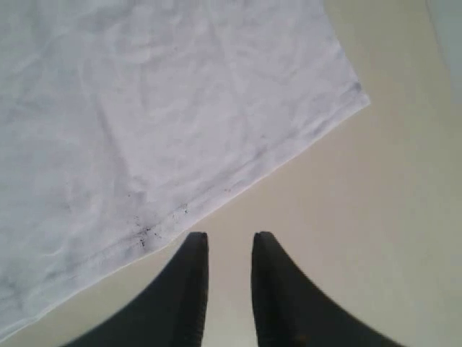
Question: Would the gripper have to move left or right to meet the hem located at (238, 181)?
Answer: Right, judging by the image.

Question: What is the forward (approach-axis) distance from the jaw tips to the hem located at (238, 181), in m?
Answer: Roughly 0.195 m ahead of the tips.

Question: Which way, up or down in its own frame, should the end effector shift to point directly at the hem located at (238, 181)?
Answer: Move the gripper down.

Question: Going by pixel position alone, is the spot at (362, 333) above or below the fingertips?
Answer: The spot at (362, 333) appears below the fingertips in the picture.

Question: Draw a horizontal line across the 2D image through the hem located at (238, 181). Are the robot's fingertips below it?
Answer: Yes.

